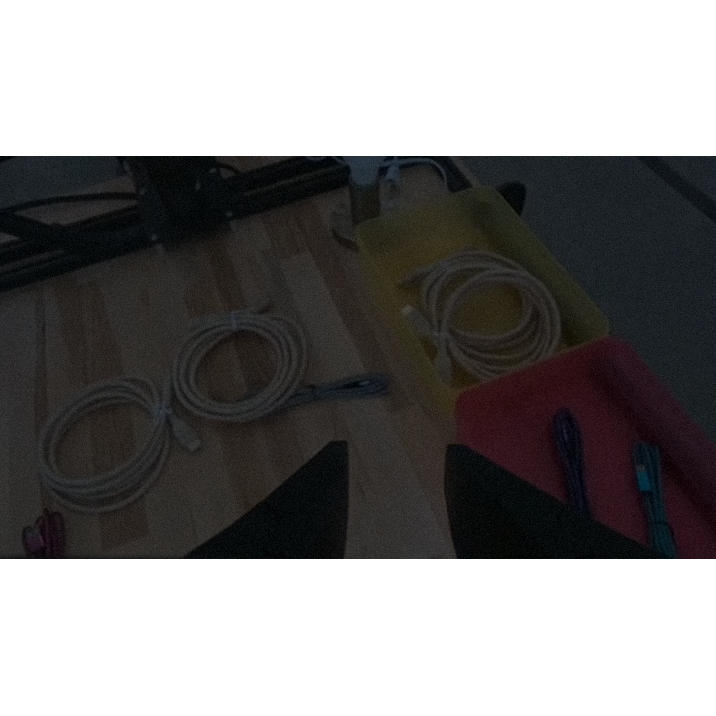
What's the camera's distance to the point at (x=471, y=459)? 9.5 cm from the camera.
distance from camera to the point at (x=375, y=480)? 47.7 cm.
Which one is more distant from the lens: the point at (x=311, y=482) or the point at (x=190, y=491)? The more distant is the point at (x=190, y=491).
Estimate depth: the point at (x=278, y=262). 65.3 cm.
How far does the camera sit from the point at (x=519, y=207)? The camera is 68.2 cm from the point at (x=519, y=207).
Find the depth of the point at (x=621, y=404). Looks like 49.7 cm.
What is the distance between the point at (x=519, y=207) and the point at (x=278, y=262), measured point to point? Straight line: 33.7 cm.
